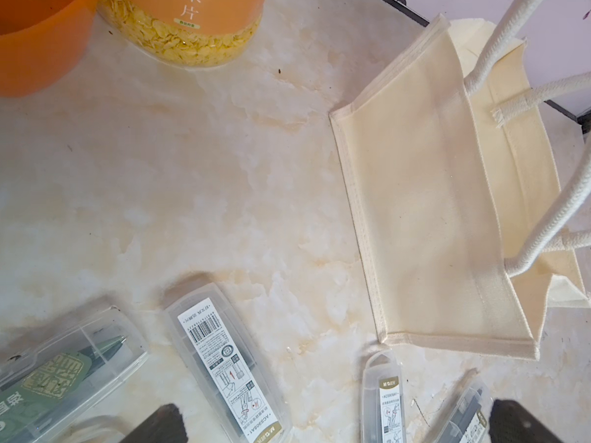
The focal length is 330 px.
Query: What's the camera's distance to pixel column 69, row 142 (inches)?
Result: 10.0
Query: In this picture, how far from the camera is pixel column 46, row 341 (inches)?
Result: 8.3
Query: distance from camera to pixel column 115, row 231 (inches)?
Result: 9.9
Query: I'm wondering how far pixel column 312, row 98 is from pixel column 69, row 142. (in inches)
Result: 8.4
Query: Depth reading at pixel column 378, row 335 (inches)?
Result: 12.6
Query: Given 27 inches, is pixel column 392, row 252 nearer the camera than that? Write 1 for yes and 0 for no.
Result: 1
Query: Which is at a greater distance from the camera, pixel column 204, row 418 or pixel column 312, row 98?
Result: pixel column 312, row 98
